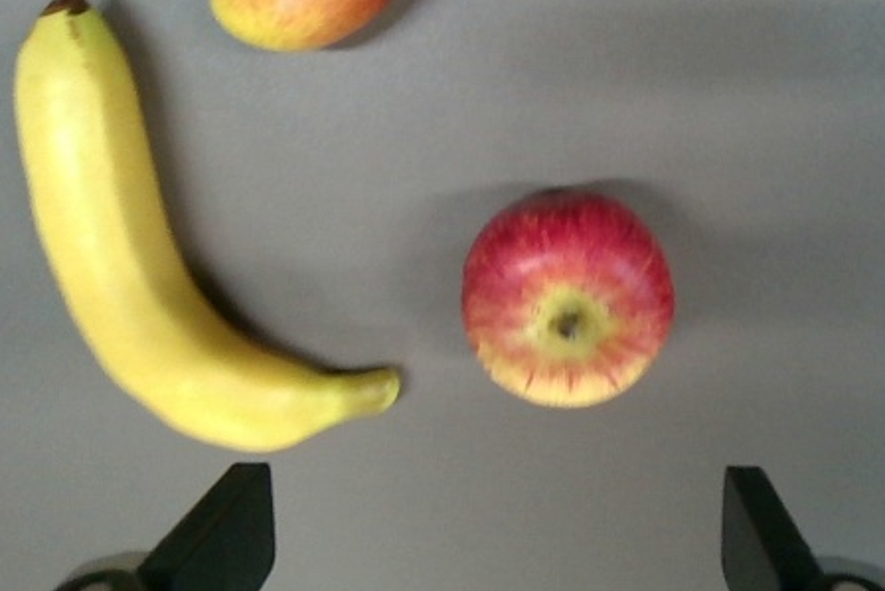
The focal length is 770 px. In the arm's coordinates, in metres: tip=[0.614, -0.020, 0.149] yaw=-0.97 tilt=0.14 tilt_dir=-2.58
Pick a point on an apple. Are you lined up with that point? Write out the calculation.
Apple: pixel (569, 299)
Spot straight below the gripper: (515, 343)
Error right in the picture ~ 0.018 m
Error up in the picture ~ 0.014 m
Picture right, in the arm's axes = (cos(yaw), sin(yaw)) = (cos(-0.97), sin(-0.97)) = (0.565, -0.825)
Picture up, in the arm's axes = (-sin(yaw), cos(yaw)) = (0.825, 0.565)
Move = error right * picture right + error up * picture up = 0.018 * (0.565, -0.825) + 0.014 * (0.825, 0.565) = (0.022, -0.007) m
Target = tip + move = (0.614, -0.020) + (0.022, -0.007) = (0.636, -0.027) m
Distance to move = sqrt(0.022**2 + (-0.007)**2) = 0.023 m
Lined up (within 0.02 m)? 0.023 >= 0.02, so no
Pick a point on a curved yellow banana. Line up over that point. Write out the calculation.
Curved yellow banana: pixel (125, 267)
Spot straight below the gripper: (515, 343)
Error right in the picture ~ -0.143 m
Error up in the picture ~ 0.019 m
Picture right, in the arm's axes = (cos(yaw), sin(yaw)) = (cos(-0.97), sin(-0.97)) = (0.565, -0.825)
Picture up, in the arm's axes = (-sin(yaw), cos(yaw)) = (0.825, 0.565)
Move = error right * picture right + error up * picture up = -0.143 * (0.565, -0.825) + 0.019 * (0.825, 0.565) = (-0.065, 0.129) m
Target = tip + move = (0.614, -0.020) + (-0.065, 0.129) = (0.549, 0.109) m
Distance to move = sqrt((-0.065)**2 + 0.129**2) = 0.144 m
Lined up before the move (within 0.02 m)? 0.144 >= 0.02, so no
